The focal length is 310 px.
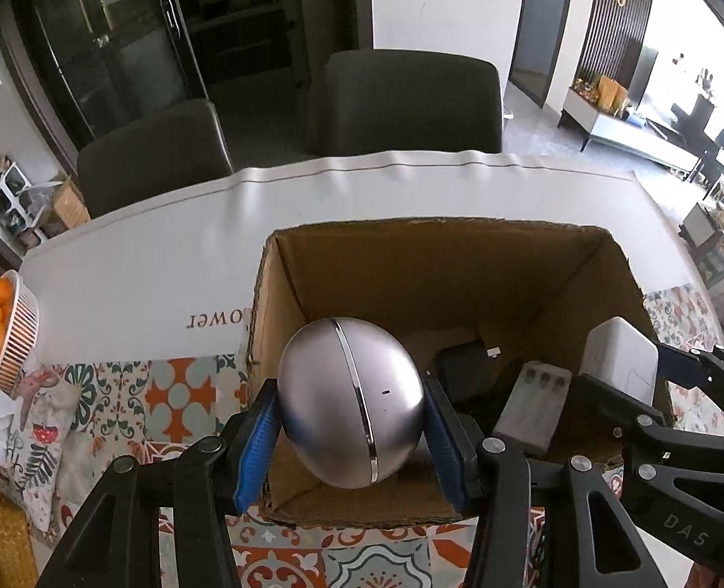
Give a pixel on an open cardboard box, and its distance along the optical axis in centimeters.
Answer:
(436,267), 20.6 centimeters

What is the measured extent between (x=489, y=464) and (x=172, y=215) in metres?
0.51

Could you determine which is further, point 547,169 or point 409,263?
point 547,169

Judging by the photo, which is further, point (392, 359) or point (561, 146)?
point (561, 146)

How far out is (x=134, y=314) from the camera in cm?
32.5

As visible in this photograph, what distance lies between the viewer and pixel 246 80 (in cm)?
245.1

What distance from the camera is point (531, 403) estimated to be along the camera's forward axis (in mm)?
213

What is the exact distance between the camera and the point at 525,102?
2213 mm

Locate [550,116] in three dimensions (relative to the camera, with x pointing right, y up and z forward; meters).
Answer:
(1.701, 1.610, 2.085)

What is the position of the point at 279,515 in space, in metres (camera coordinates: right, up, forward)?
(-0.034, -0.092, 0.103)

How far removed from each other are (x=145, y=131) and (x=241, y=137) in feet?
5.45

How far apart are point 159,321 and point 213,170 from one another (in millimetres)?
291

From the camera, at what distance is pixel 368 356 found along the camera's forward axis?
0.333 ft

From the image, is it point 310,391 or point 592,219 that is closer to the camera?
point 310,391

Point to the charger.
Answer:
[620, 363]

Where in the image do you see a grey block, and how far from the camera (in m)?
(537, 409), 0.207 m

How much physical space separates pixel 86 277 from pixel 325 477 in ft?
1.73

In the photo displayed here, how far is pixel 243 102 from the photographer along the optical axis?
6.993 feet

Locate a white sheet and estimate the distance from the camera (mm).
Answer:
(152, 247), 382 mm

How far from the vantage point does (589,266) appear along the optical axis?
19.8 centimetres

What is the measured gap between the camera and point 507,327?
0.952ft
